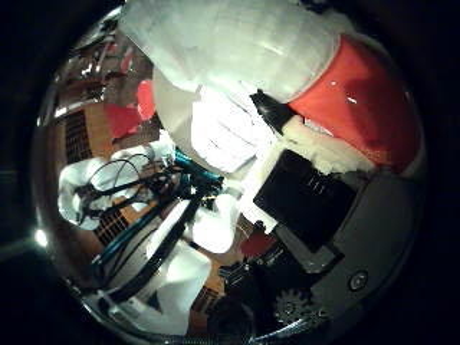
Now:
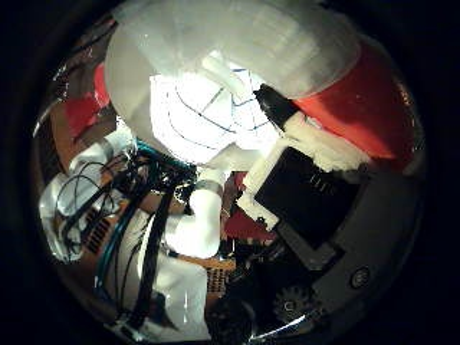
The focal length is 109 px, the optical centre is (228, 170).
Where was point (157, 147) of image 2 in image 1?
[193, 157]
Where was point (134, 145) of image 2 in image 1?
[172, 156]
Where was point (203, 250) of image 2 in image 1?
[216, 243]
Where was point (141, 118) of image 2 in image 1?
[184, 132]
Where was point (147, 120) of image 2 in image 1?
[188, 133]
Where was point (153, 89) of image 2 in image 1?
[194, 111]
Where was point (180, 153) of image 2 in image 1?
[212, 159]
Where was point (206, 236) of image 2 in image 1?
[222, 230]
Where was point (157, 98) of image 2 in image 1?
[198, 117]
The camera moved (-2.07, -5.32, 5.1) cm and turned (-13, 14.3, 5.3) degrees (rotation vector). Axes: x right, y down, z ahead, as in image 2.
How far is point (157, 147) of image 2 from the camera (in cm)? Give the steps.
Match in image 1: (193, 157)
Lens distortion: too large to triangulate
Estimated depth ≈ 33.6 cm
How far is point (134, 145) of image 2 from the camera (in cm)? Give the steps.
Match in image 1: (172, 156)
Lens distortion: too large to triangulate
Estimated depth ≈ 42.2 cm
